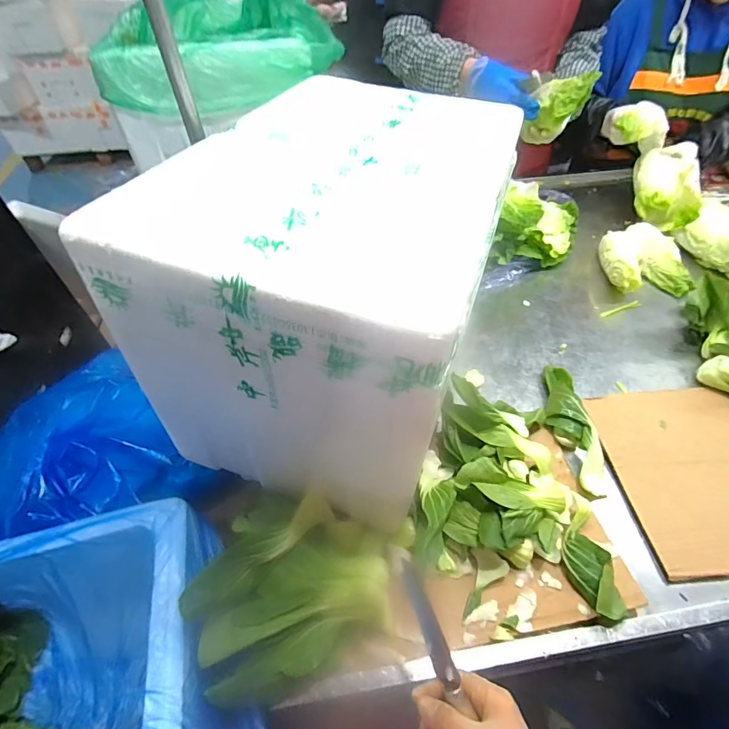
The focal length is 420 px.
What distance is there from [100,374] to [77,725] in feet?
1.65

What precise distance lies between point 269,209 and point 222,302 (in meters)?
0.10

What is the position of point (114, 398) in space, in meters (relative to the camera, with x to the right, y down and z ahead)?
(-0.444, 0.062, 0.751)

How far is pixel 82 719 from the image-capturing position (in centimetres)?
49.3

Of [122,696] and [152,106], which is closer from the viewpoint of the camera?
[122,696]

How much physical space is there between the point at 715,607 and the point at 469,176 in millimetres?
566

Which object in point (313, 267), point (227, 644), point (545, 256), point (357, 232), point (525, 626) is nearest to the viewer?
point (313, 267)

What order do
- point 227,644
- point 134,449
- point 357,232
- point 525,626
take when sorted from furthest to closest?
point 134,449 → point 525,626 → point 227,644 → point 357,232

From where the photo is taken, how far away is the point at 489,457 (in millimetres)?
544

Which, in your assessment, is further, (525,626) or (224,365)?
(525,626)

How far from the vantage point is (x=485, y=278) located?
880mm

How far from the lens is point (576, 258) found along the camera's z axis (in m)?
0.91

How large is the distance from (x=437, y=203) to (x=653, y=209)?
0.77 meters

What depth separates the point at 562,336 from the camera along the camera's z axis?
0.78 metres

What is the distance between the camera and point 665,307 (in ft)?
2.74

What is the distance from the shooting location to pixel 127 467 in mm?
745

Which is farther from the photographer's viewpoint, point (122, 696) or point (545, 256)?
point (545, 256)

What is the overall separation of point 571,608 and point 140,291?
1.863 feet

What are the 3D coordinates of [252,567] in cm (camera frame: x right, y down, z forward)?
(-12.3, 22.5, 45.8)

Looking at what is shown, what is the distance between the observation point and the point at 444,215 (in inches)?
16.47

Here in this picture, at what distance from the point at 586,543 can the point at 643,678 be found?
2.412ft

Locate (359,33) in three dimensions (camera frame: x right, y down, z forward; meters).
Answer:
(-0.020, -1.484, 1.927)

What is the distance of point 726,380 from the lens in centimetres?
66.6
